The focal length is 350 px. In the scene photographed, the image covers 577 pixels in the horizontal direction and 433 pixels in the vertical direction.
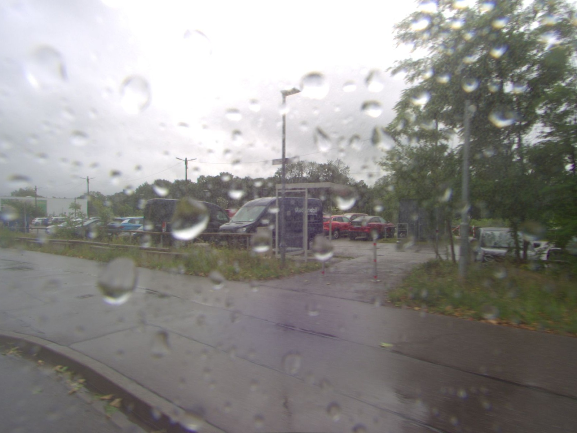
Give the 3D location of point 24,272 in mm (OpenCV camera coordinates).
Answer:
(-6796, 1388, 9202)

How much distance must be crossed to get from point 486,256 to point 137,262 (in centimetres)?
998

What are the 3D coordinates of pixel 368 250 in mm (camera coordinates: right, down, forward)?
(3735, 1558, 16487)

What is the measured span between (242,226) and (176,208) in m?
5.31

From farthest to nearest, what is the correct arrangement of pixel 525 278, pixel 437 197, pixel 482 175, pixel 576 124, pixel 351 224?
pixel 351 224, pixel 437 197, pixel 482 175, pixel 576 124, pixel 525 278

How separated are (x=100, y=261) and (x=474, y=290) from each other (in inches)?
415

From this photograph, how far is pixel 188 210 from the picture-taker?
58.8 ft

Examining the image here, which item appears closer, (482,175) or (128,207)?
(482,175)

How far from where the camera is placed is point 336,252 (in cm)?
1581

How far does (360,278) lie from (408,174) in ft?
12.7

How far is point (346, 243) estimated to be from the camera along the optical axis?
21.2 meters

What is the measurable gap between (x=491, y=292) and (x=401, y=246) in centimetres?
1334

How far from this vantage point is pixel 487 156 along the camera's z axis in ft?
26.6

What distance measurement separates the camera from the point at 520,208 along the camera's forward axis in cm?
786

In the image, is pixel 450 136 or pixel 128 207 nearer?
pixel 450 136

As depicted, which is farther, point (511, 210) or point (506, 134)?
point (506, 134)

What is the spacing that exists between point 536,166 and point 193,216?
1477cm

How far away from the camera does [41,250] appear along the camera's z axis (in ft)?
50.2

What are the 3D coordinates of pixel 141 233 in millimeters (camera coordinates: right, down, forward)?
(-6461, 732, 15659)

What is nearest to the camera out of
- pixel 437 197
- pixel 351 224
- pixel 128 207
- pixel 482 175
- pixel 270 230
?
pixel 482 175

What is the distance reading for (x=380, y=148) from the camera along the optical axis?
11393mm

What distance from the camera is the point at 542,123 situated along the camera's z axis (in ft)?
24.1

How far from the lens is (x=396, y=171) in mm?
10289
